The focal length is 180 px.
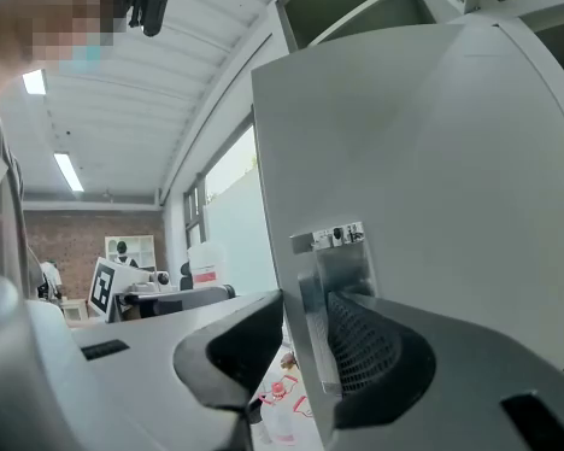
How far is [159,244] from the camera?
3.72 m

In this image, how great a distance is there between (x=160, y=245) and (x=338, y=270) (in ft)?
14.89

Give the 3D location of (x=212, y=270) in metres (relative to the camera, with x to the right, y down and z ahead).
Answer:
(-0.484, 0.317, 1.251)

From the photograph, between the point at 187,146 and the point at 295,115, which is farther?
the point at 187,146

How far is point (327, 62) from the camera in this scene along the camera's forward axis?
9.9cm

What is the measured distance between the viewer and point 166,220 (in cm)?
355.9

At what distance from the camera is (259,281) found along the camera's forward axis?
168.7cm

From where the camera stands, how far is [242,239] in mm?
1867

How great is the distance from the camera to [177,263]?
315.3 centimetres

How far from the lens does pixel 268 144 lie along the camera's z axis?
118 millimetres

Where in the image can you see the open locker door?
(439, 165)

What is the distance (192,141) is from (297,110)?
98.61 inches

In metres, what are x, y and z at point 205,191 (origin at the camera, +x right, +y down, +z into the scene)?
(-1.201, -0.516, 2.750)

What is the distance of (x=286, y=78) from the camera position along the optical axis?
114 mm

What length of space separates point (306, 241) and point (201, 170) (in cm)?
306.1

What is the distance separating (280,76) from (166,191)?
402.8 cm

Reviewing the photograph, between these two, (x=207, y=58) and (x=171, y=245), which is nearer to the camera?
(x=207, y=58)

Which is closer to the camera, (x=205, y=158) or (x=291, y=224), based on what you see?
(x=291, y=224)
